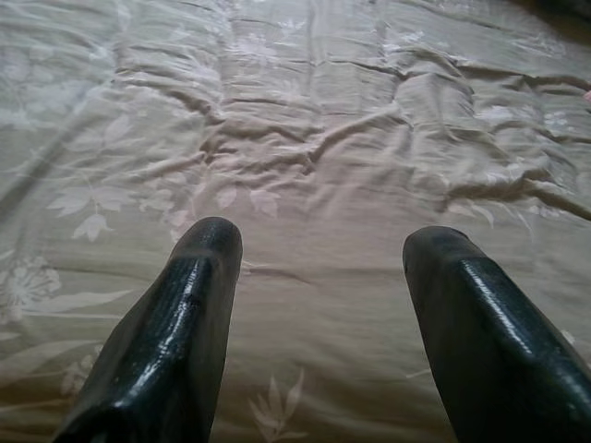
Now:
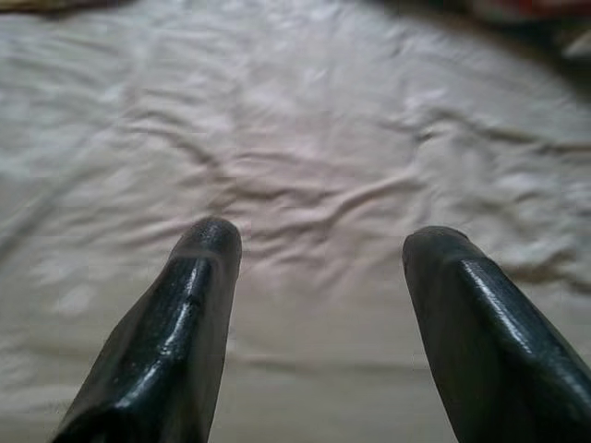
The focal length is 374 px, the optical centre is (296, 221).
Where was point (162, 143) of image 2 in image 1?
[155, 93]
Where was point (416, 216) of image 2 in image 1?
[398, 146]
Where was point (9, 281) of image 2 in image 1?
[32, 214]
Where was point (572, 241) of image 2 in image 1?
[548, 162]
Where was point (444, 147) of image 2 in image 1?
[423, 85]
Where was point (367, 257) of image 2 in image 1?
[352, 183]
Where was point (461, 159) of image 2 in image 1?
[440, 95]
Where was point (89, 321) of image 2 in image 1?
[106, 243]
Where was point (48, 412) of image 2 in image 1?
[81, 313]
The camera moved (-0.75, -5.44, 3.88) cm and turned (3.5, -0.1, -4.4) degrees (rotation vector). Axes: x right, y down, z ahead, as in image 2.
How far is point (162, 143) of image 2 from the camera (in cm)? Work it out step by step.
Match in image 1: (155, 93)
Lens distortion: small
Corrected for the turn = (155, 93) rotated by (-3.5, 0.1, 4.4) degrees = (168, 108)
Shift in y = 108 − 143 = -35 px
Pixels from centre = 108 − 221 = -113 px
Depth = (focal length × move down − pixels from centre × move ahead) ÷ shift = (374 × (-5.44) − (-113) × 3.88) ÷ (-35) = (-2034.56 − (-438.44)) ÷ (-35) = -1596.12 ÷ (-35) = 45.6 cm
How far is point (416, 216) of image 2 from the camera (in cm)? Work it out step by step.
Match in image 1: (398, 146)
Lens distortion: small
Corrected for the turn = (398, 146) rotated by (-3.5, 0.1, 4.4) degrees = (402, 177)
Shift in y = 177 − 216 = -39 px
Pixels from centre = 177 − 221 = -44 px
Depth = (focal length × move down − pixels from centre × move ahead) ÷ shift = (374 × (-5.44) − (-44) × 3.88) ÷ (-39) = (-2034.56 − (-170.72)) ÷ (-39) = -1863.84 ÷ (-39) = 47.8 cm
